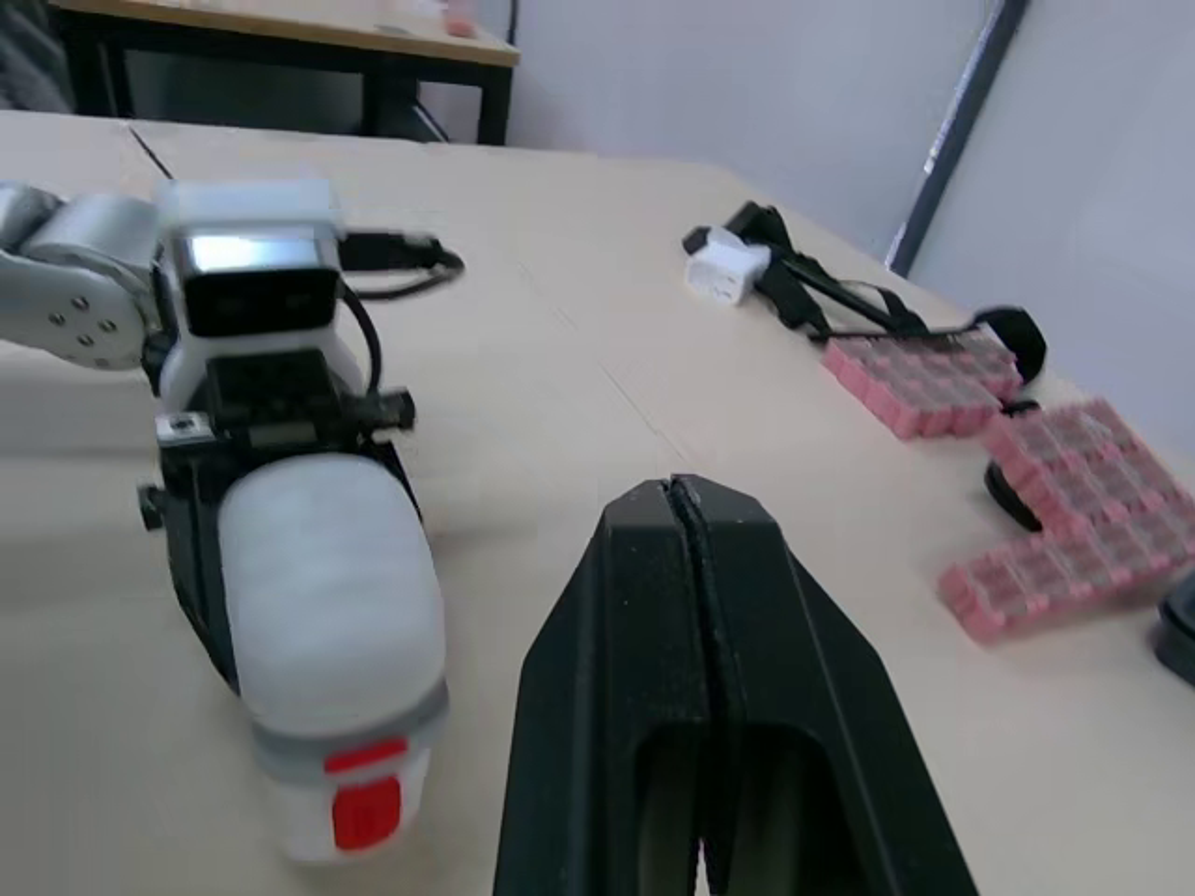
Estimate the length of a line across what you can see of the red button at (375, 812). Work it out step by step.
Physical size ≈ 1.6 cm
Endpoints: (332, 824), (401, 806)
Size in pixels = √((401 − 332)² + (824 − 806)²) = 71 px
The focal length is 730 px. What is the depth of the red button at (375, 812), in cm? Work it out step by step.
Distance from the camera = focal length × physical size ÷ size in pixels = 730 × 1.6 ÷ 71 = 16.5 cm
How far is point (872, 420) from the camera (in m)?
0.488
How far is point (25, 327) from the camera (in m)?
0.270
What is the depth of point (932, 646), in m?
0.322
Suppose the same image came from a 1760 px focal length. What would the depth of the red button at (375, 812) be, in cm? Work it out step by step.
Distance from the camera = focal length × physical size ÷ size in pixels = 1760 × 1.6 ÷ 71 = 39.7 cm
